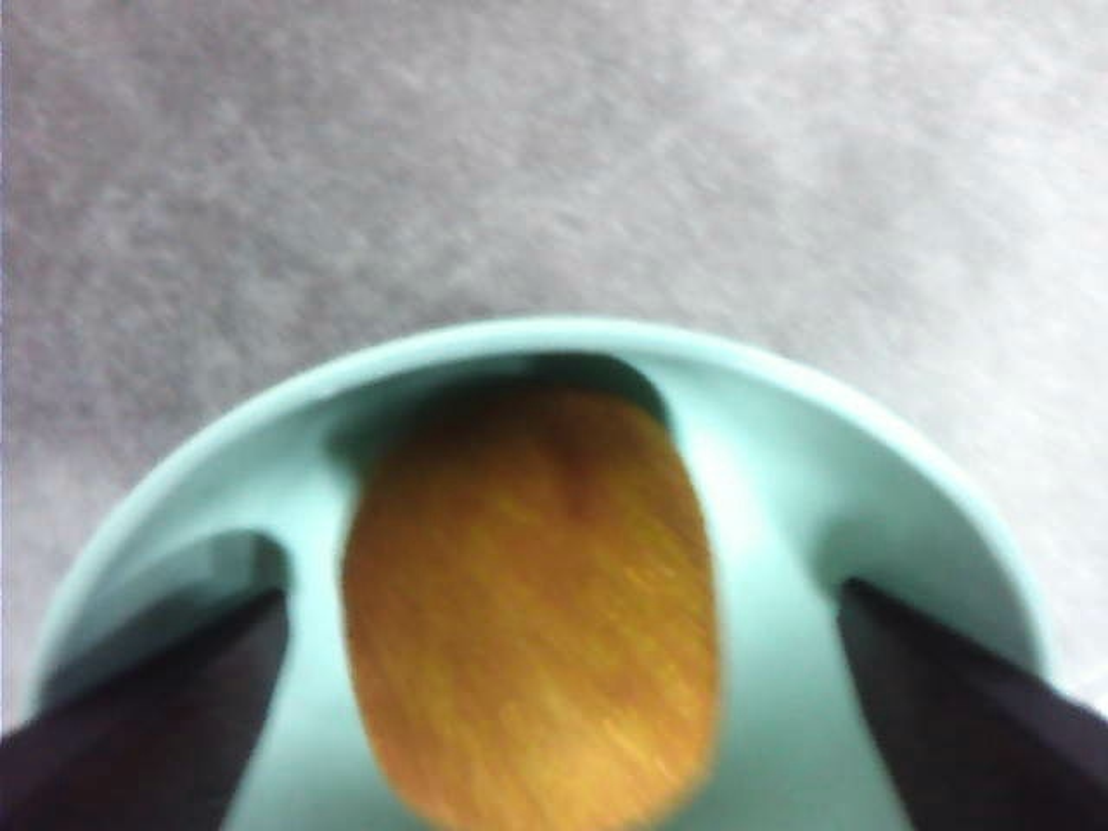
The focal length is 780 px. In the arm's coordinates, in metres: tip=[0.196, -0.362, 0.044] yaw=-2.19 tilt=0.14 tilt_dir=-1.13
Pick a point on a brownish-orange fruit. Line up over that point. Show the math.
Brownish-orange fruit: pixel (528, 566)
Spot straight below the gripper: (573, 605)
Error right in the picture ≈ -0.007 m
Error up in the picture ≈ 0.016 m
Picture right, in the arm's axes = (cos(yaw), sin(yaw)) = (cos(-2.19), sin(-2.19)) = (-0.580, -0.814)
Picture up, in the arm's axes = (-sin(yaw), cos(yaw)) = (0.814, -0.580)
Move = error right · picture right + error up · picture up = -0.007 · (-0.580, -0.814) + 0.016 · (0.814, -0.580) = (0.017, -0.004) m
Goal = tip + move = (0.196, -0.362) + (0.017, -0.004) = (0.213, -0.366) m
Length of the move = √(0.017² + (-0.004)²) = 0.017 m
Lined up to begin with (within 0.02 m)? 0.017 < 0.02, so yes
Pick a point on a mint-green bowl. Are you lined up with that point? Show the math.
Mint-green bowl: pixel (821, 492)
Spot straight below the gripper: (573, 605)
Error right in the picture ≈ 0.037 m
Error up in the picture ≈ 0.018 m
Picture right, in the arm's axes = (cos(yaw), sin(yaw)) = (cos(-2.19), sin(-2.19)) = (-0.580, -0.814)
Picture up, in the arm's axes = (-sin(yaw), cos(yaw)) = (0.814, -0.580)
Move = error right · picture right + error up · picture up = 0.037 · (-0.580, -0.814) + 0.018 · (0.814, -0.580) = (-0.007, -0.041) m
Goal = tip + move = (0.196, -0.362) + (-0.007, -0.041) = (0.189, -0.403) m
Length of the move = √((-0.007)² + (-0.041)²) = 0.042 m
Lined up (within 0.02 m)? 0.042 ≥ 0.02, so no
